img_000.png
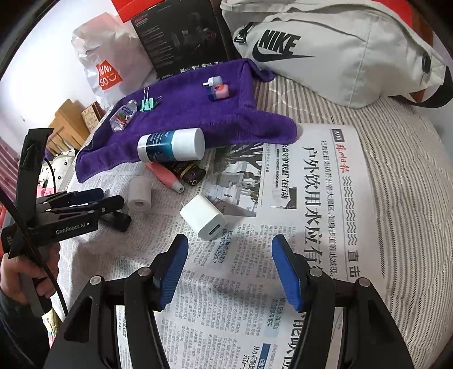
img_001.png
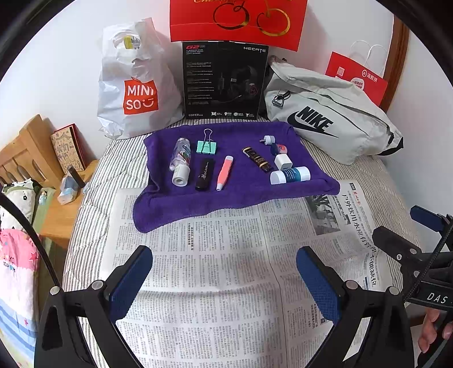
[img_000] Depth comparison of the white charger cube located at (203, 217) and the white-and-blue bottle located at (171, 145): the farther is the white-and-blue bottle.
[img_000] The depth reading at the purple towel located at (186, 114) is 258 millimeters.
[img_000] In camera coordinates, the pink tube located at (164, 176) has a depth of 191 millimeters.
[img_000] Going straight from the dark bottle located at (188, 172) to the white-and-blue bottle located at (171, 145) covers 35 millimeters.
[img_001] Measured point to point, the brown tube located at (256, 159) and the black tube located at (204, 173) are 115 millimeters apart.
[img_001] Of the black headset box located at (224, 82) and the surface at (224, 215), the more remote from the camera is the black headset box located at (224, 82).
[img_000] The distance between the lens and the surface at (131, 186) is 175 millimeters.
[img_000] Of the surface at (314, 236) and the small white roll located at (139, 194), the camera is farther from the small white roll located at (139, 194).
